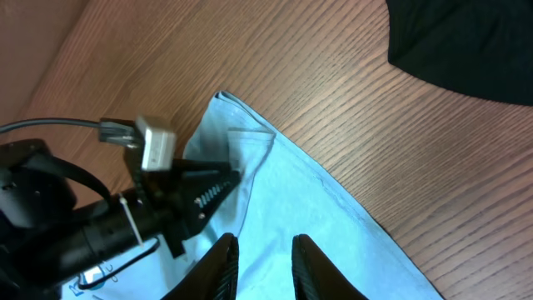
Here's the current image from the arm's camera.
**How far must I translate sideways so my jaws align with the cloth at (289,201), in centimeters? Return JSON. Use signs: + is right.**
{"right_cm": 3.0}

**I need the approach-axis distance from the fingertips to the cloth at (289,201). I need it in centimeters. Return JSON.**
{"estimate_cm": 20.2}

